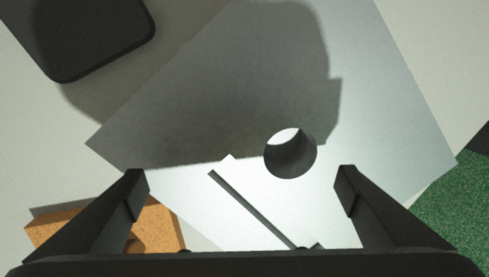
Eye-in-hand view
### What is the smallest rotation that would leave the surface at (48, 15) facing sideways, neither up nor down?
roughly 90°

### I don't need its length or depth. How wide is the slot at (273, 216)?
roughly 2.0 centimeters

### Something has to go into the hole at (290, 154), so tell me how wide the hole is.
roughly 3.7 centimeters

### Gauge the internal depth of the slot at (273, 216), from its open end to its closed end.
roughly 1.0 centimeters

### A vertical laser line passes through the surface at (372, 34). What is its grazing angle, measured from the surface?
roughly 90°

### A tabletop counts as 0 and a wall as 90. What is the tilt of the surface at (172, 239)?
roughly 0°

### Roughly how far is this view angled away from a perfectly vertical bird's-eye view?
roughly 21°

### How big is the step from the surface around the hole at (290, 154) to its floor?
roughly 2.9 centimeters

